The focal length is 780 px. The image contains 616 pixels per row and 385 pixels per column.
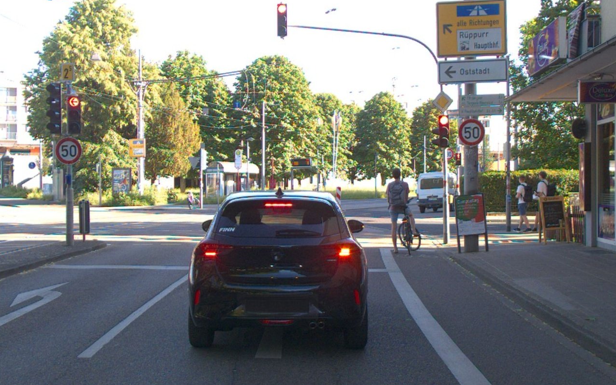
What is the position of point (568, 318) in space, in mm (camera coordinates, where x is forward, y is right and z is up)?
(8464, 2825, -1301)

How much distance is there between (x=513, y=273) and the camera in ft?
41.3

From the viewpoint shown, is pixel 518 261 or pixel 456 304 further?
pixel 518 261

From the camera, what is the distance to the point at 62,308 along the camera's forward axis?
950cm

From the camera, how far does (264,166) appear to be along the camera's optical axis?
7640 cm

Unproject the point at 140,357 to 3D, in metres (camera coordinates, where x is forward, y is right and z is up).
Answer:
(6.95, -1.49, -1.40)

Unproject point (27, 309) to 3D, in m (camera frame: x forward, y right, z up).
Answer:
(9.39, -3.37, -1.34)

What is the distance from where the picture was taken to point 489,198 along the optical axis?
3694 centimetres

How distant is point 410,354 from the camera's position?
7.21m

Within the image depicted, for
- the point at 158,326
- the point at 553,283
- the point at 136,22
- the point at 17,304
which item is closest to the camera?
the point at 158,326

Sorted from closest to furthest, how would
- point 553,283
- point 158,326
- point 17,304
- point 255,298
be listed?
point 255,298 → point 158,326 → point 17,304 → point 553,283

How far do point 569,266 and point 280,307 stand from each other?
759cm

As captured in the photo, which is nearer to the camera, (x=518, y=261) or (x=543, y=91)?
(x=518, y=261)

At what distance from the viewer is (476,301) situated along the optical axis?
33.9 feet

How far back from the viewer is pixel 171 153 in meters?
62.6

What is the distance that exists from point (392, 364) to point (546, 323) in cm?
278

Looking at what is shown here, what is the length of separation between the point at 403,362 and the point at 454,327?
1.71m

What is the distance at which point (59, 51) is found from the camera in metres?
56.8

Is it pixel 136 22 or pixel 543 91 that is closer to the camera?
pixel 543 91

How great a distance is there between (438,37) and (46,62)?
45853 millimetres

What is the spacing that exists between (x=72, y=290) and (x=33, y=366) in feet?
15.7

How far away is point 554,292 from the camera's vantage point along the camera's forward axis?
10029mm

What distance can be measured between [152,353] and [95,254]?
10.6 metres
